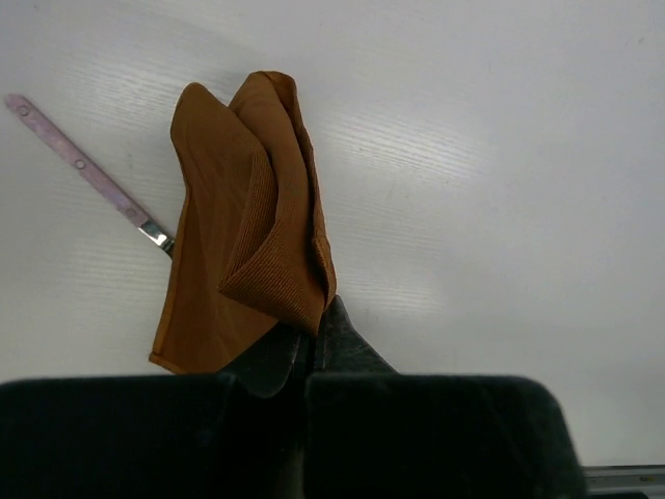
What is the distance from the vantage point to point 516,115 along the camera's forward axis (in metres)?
0.380

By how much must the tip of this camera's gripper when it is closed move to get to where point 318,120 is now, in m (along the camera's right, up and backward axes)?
(-0.008, 0.127, -0.183)

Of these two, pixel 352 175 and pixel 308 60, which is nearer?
pixel 308 60

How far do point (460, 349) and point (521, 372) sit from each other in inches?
3.77

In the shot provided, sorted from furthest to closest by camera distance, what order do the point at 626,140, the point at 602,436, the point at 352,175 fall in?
the point at 602,436
the point at 626,140
the point at 352,175

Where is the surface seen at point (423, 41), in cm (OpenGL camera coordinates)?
(7.4, 17.9, -33.7)

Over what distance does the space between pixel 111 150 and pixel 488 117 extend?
32.0 centimetres

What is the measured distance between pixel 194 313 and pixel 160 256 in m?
0.055

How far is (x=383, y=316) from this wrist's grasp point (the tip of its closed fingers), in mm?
262

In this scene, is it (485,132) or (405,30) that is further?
(485,132)

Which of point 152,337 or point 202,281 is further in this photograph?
point 152,337

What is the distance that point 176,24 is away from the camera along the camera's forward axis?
0.941 ft

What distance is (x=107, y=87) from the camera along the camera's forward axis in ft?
0.939

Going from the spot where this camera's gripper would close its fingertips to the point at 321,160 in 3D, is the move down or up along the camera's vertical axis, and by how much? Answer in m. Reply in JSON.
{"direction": "up", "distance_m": 0.096}

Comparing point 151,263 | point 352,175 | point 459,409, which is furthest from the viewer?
point 352,175

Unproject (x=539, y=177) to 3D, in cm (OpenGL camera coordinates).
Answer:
(20.5, 7.9, -40.6)

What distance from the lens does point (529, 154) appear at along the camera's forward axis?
0.395 metres

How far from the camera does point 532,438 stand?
31mm

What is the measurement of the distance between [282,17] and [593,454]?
2.151 feet

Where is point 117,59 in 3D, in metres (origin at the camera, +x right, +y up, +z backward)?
(-0.153, 0.138, -0.283)

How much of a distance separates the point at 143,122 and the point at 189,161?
57mm

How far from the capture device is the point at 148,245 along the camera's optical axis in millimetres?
323

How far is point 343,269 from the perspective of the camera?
37.6 centimetres

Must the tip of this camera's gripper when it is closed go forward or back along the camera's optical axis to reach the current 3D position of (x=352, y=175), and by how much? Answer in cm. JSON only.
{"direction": "forward", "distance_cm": 20.4}

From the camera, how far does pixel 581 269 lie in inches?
17.91

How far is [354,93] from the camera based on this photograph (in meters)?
0.335

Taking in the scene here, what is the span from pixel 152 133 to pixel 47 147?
7.1cm
